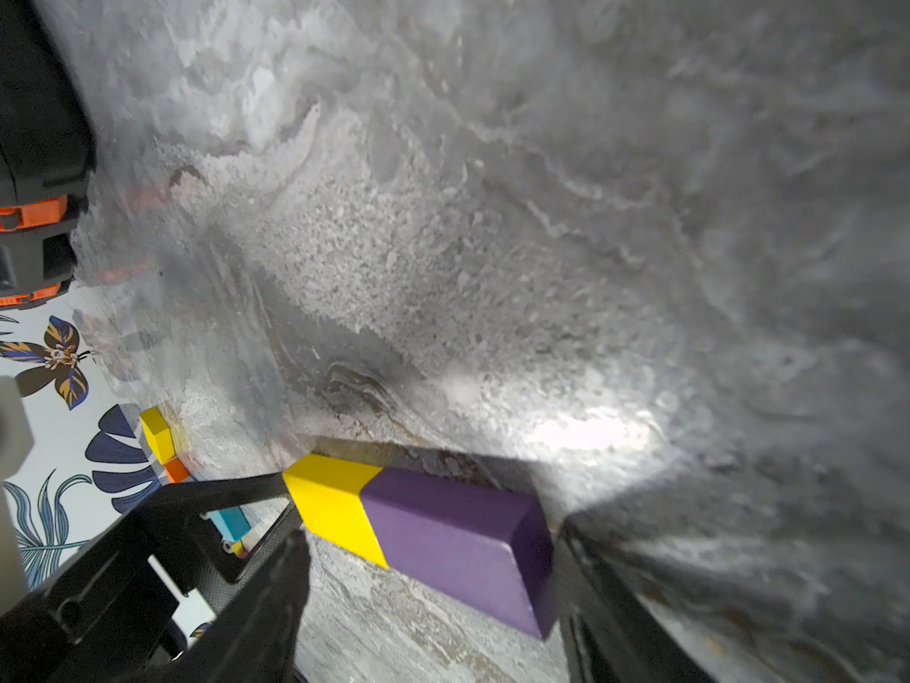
Question: Give the 3D distance separating the small yellow block at <158, 435> and the purple block at <466, 537>. Round it.
Answer: roughly 38 cm

Question: Not the length, the width: how wide is the purple block at <466, 537>? Round it.
Answer: roughly 3 cm

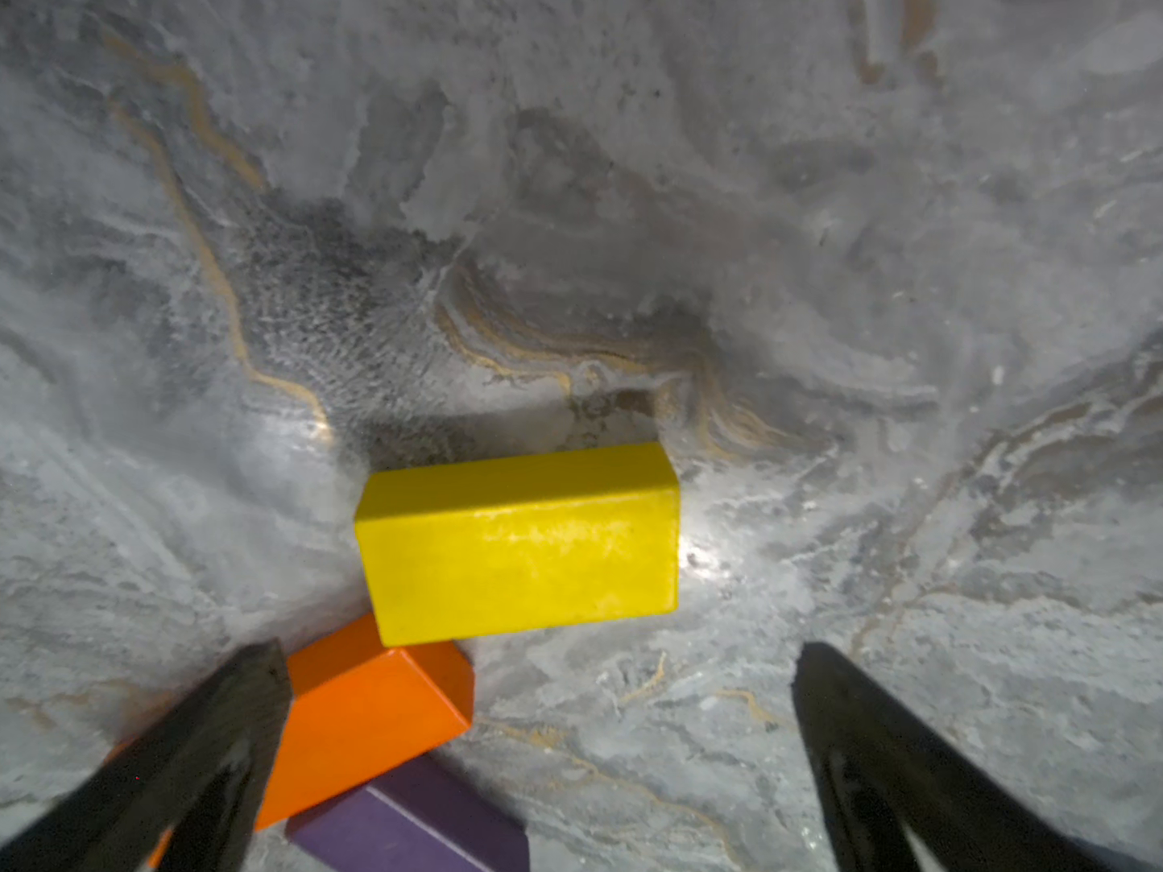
Question: Give the 3D distance separating the separate purple block at <409, 828> and the yellow block at <538, 540>. Round it.
Answer: roughly 9 cm

Question: Not the length, the width: how wide is the yellow block at <538, 540>? Round it.
Answer: roughly 3 cm

